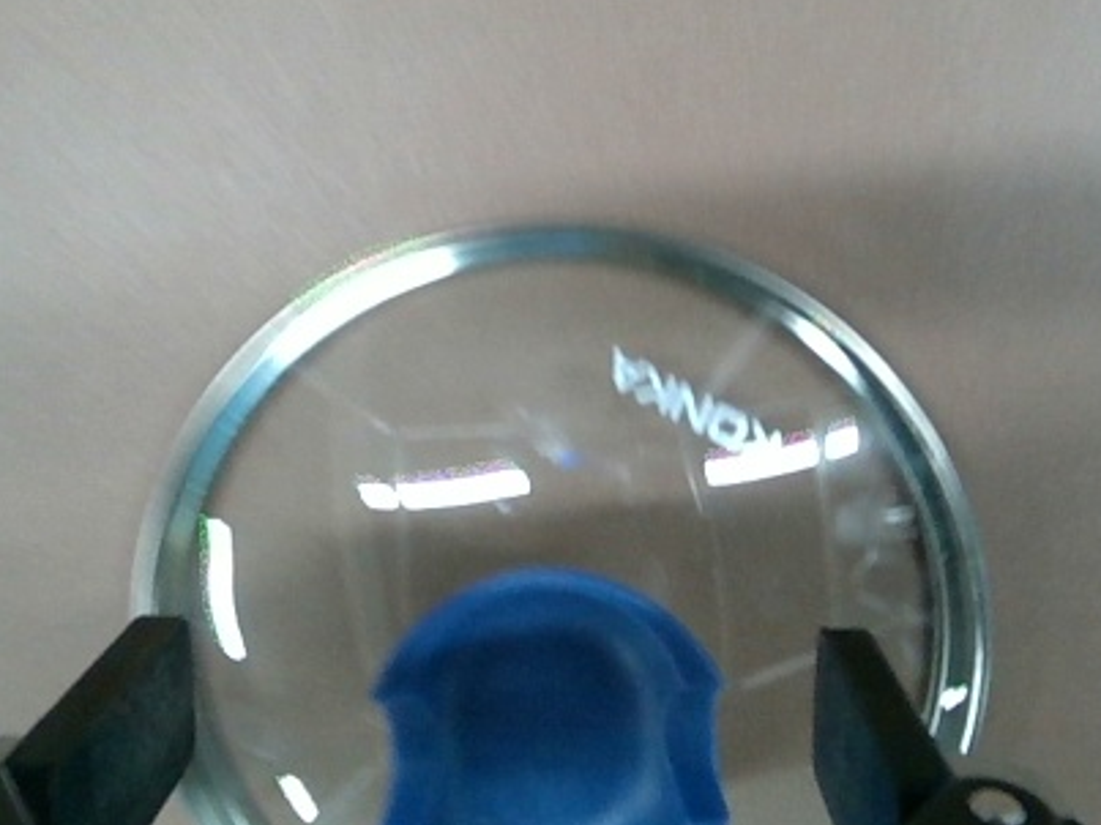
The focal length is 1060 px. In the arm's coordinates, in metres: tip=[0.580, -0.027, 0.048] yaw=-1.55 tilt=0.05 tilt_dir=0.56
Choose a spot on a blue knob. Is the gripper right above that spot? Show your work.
Blue knob: pixel (547, 700)
Going straight down, the gripper lands at: (505, 687)
Gap right in the image: about 0.007 m
Gap up in the image: about -0.002 m
Image right, in the arm's axes = (cos(yaw), sin(yaw)) = (cos(-1.55), sin(-1.55)) = (0.021, -1.000)
Image up, in the arm's axes = (-sin(yaw), cos(yaw)) = (1.000, 0.021)
Move = gap right * image right + gap up * image up = 0.007 * (0.021, -1.000) + (-0.002) * (1.000, 0.021) = (-0.002, -0.007) m
Goal = tip + move = (0.580, -0.027) + (-0.002, -0.007) = (0.578, -0.034) m
Length of the move = sqrt((-0.002)^2 + (-0.007)^2) = 0.007 m
Lined up (within 0.02 m)? 0.007 < 0.02, so yes
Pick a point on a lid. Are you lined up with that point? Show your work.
Lid: pixel (621, 405)
Going straight down, the gripper lands at: (505, 687)
Gap right in the image: about 0.020 m
Gap up in the image: about 0.036 m
Image right, in the arm's axes = (cos(yaw), sin(yaw)) = (cos(-1.55), sin(-1.55)) = (0.021, -1.000)
Image up, in the arm's axes = (-sin(yaw), cos(yaw)) = (1.000, 0.021)
Move = gap right * image right + gap up * image up = 0.020 * (0.021, -1.000) + 0.036 * (1.000, 0.021) = (0.036, -0.019) m
Goal = tip + move = (0.580, -0.027) + (0.036, -0.019) = (0.616, -0.046) m
Length of the move = sqrt(0.036^2 + (-0.019)^2) = 0.041 m
Lined up (within 0.02 m)? 0.041 >= 0.02, so no
